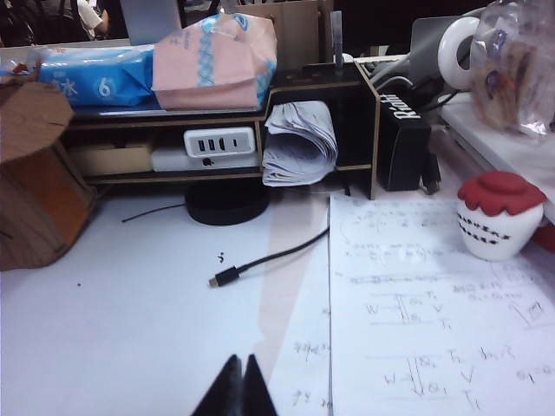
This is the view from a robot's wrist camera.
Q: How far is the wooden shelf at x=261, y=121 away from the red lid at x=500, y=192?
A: About 24.0 cm.
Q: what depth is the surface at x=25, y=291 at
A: About 35.9 cm.
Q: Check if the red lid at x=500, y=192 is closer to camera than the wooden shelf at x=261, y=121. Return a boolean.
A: True
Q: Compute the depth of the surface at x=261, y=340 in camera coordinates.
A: About 29.3 cm.
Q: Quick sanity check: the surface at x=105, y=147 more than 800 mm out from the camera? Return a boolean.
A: False
